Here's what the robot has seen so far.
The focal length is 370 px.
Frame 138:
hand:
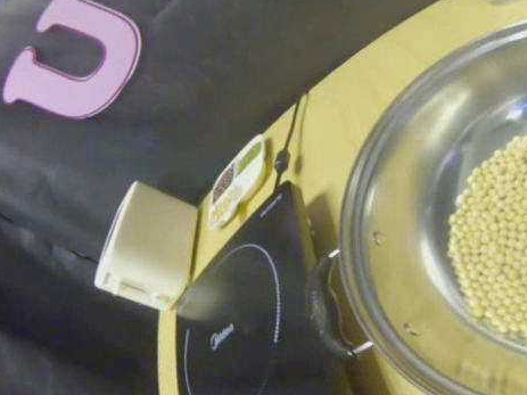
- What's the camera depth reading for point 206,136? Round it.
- 74 centimeters
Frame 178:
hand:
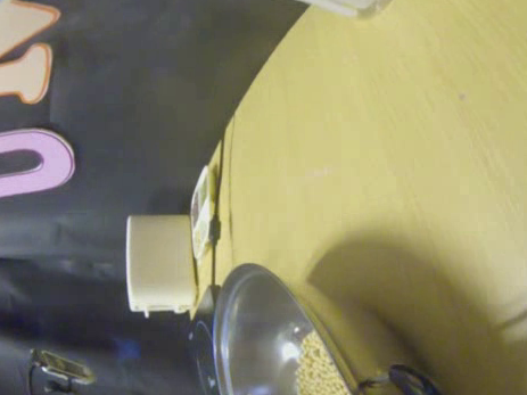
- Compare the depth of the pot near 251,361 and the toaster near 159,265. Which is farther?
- the toaster
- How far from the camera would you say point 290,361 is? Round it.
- 33 centimeters
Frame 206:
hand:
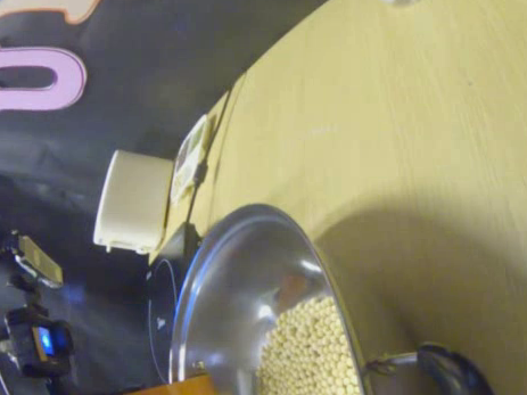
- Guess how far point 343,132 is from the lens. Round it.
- 34 centimeters
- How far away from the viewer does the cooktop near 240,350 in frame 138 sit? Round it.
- 31 centimeters
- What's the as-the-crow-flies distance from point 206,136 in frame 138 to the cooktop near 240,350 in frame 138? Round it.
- 52 centimeters
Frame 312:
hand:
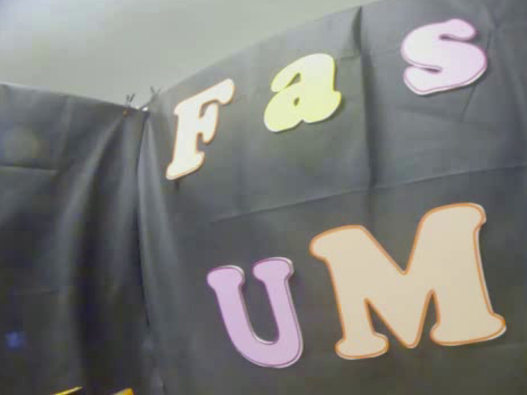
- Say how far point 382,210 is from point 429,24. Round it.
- 56 centimeters
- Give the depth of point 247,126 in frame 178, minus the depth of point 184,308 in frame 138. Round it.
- 11 centimeters
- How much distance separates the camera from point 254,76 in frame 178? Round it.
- 59 centimeters
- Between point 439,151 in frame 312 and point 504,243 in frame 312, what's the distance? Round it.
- 26 centimeters
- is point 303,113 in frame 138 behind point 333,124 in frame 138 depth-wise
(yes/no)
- yes
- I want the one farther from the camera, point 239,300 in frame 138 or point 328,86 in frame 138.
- point 328,86 in frame 138
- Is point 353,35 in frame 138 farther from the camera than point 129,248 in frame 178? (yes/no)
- no
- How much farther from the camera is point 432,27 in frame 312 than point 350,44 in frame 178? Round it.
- 42 centimeters
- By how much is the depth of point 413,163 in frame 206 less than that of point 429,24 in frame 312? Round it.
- 52 centimeters
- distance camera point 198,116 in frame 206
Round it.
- 81 centimeters
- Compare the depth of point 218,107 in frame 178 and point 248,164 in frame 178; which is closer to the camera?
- point 248,164 in frame 178
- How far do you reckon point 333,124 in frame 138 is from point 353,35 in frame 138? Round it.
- 22 centimeters
